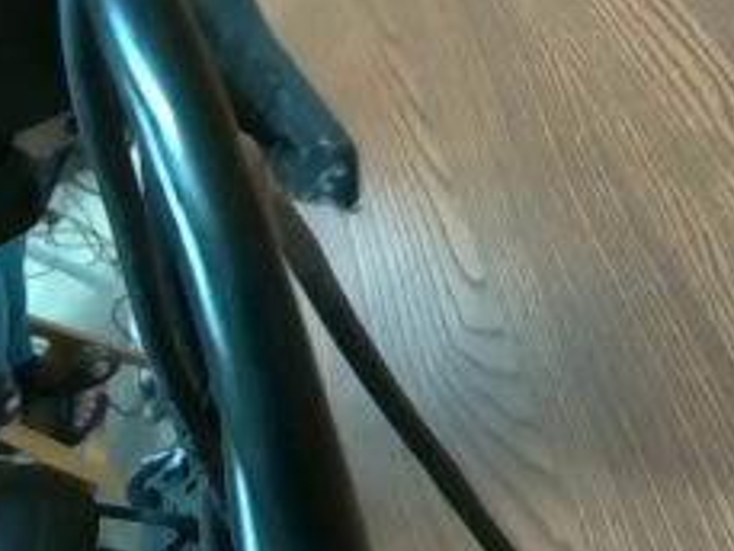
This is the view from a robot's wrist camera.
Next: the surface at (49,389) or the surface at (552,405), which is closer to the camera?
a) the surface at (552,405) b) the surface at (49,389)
a

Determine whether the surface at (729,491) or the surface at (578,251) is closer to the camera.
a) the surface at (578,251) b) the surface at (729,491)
b

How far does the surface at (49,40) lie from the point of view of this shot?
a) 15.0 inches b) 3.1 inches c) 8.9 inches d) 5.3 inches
c

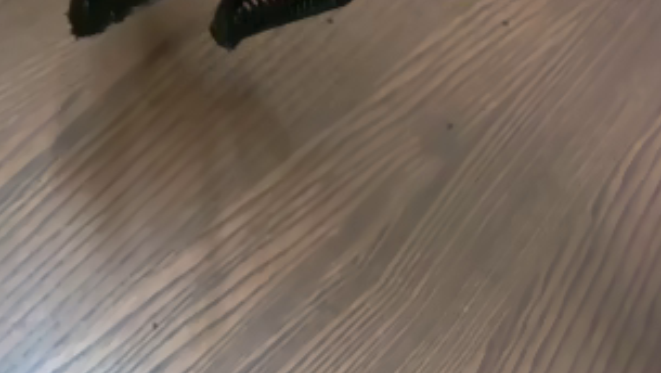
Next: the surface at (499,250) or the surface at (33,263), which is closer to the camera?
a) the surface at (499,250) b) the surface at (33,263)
b

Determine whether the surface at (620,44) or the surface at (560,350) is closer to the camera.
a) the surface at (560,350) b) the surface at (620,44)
a

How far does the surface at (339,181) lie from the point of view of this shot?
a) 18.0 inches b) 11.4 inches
a

